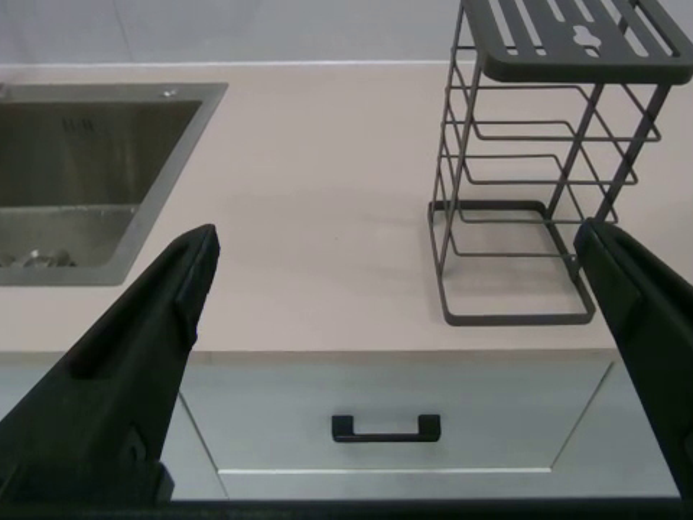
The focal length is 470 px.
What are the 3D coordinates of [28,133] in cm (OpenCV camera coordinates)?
(-47.6, -18.9, 72.2)

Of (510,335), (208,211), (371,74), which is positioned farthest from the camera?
(371,74)

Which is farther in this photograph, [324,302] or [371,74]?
[371,74]

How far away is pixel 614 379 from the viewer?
381mm

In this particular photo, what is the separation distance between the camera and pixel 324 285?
0.401 m

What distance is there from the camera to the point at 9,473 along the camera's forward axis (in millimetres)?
63

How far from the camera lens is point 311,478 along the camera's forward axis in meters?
0.522

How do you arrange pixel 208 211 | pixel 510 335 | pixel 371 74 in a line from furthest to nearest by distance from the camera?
pixel 371 74 > pixel 208 211 > pixel 510 335

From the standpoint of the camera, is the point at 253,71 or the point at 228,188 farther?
the point at 253,71

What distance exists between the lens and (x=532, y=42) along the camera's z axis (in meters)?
0.248

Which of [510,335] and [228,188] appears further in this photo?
[228,188]

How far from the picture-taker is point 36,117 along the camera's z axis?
2.329 feet

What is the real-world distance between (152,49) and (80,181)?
246 millimetres

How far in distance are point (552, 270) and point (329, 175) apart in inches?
10.16

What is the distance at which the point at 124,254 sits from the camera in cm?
43.6

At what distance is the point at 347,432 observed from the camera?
44.1cm

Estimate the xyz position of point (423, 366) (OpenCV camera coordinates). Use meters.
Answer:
(0.061, 0.084, 0.373)

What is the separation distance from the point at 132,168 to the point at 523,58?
2.157 feet

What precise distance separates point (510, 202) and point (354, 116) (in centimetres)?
27.4

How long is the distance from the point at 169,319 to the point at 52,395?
27mm

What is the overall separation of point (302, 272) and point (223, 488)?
1.010 feet

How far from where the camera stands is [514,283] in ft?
1.293

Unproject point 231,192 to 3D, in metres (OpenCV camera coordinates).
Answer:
(-0.123, -0.072, 0.512)
